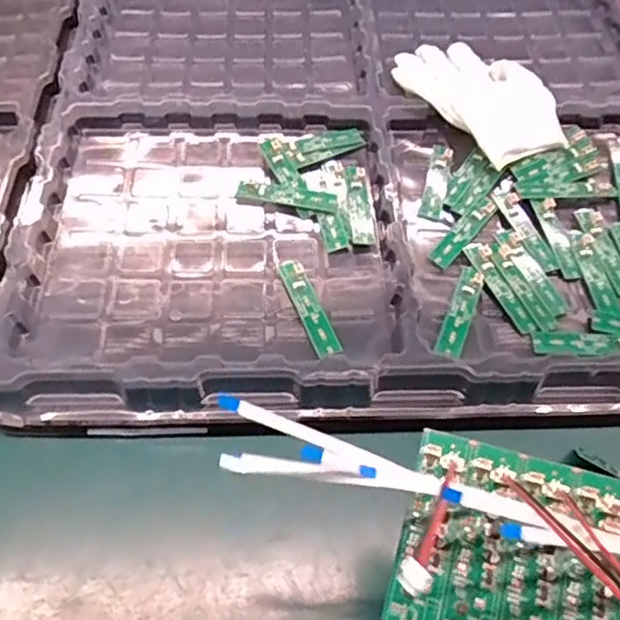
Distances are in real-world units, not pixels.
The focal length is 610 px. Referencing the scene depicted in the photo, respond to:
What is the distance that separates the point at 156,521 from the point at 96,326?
140 millimetres

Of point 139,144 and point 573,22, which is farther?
point 573,22

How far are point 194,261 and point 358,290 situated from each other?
0.12 m

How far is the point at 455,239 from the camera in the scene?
0.47 m

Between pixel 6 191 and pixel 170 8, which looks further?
pixel 170 8

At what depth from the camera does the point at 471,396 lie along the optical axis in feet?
1.31

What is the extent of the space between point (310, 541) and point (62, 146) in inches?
14.15

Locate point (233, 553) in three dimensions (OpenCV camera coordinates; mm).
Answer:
(-47, 150, 373)

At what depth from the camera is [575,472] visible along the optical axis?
26.3cm

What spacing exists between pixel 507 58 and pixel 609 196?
0.19 meters

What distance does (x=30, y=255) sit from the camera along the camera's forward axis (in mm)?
426

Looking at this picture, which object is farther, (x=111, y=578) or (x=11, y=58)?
(x=11, y=58)

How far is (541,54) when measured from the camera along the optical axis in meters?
0.61

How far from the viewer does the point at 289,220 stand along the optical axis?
484 millimetres

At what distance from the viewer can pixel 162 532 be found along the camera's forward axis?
14.96 inches

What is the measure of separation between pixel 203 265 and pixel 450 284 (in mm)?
186

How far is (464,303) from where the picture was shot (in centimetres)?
44.1

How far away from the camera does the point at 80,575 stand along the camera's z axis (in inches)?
14.33

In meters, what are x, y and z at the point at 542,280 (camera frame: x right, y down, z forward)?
(0.174, -0.022, 0.454)

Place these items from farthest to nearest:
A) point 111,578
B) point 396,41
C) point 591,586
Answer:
1. point 396,41
2. point 111,578
3. point 591,586

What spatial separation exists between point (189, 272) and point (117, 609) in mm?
227

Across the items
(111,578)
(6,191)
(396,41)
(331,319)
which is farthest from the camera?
(396,41)

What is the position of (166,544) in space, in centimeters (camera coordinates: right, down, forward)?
(-8.9, 14.5, 37.6)
